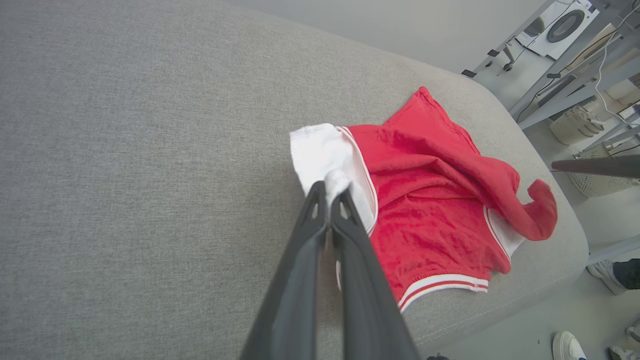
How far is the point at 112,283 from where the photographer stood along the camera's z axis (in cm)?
16.0

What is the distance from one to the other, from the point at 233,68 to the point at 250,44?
0.203 ft

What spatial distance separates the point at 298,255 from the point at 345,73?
1.160ft

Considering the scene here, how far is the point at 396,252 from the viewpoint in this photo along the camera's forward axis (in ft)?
0.826

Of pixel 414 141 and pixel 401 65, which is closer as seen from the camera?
pixel 414 141

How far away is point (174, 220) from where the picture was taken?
0.189 m

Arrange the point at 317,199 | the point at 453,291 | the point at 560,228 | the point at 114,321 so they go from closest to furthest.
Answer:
the point at 317,199
the point at 114,321
the point at 453,291
the point at 560,228

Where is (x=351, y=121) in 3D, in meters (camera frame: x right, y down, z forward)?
(0.042, -0.066, 0.316)

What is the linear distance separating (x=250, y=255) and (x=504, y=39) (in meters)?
0.989

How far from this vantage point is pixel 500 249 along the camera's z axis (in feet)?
1.009

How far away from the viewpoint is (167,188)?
0.645 feet

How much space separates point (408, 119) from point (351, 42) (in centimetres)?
20.8

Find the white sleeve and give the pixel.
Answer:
(320, 150)

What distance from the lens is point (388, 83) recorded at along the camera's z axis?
409 mm

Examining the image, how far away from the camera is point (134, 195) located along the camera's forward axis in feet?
0.608

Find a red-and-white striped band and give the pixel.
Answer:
[440,285]

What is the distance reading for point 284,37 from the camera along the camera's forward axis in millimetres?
367

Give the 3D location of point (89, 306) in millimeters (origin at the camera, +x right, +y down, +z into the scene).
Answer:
(-150, 87, 150)

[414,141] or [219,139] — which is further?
[414,141]
